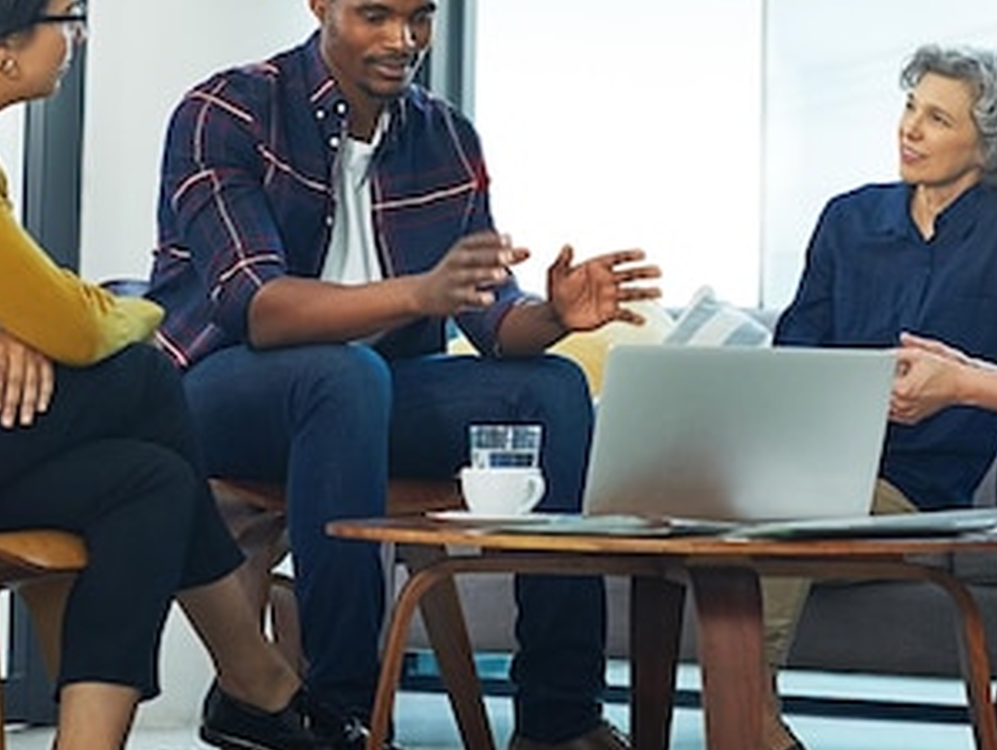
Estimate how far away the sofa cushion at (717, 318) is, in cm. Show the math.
Opposite edges: (667, 335), (772, 339)
Actual size ≈ 18.5 cm
Size in the image = √((772 − 667)² + (339 − 335)²) = 105 px
Focal length ≈ 2680 px
Depth = focal length × actual size / size in the image = 2680 × 18.5 / 105 = 472.2 cm
